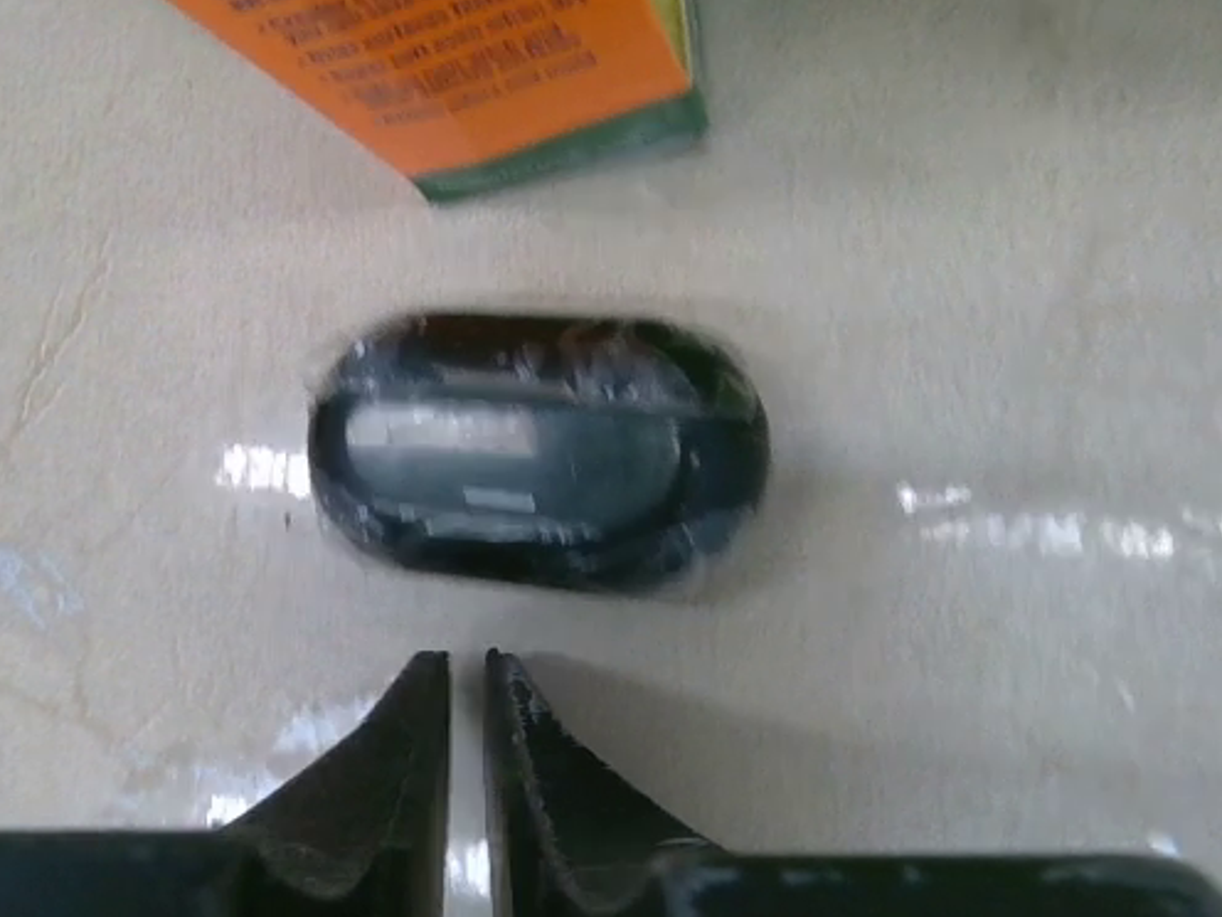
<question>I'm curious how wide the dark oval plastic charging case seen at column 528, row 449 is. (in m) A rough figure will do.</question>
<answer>Approx. 0.04 metres.</answer>
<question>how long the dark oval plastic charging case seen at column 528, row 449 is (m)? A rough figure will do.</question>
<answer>Approx. 0.06 metres.</answer>
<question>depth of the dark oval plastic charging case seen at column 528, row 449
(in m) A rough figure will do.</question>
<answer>Approx. 0.13 metres.</answer>
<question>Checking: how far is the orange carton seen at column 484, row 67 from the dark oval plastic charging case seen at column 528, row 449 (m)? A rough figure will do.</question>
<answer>Approx. 0.05 metres.</answer>
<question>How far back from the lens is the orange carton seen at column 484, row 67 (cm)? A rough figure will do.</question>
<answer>Approx. 12 centimetres.</answer>
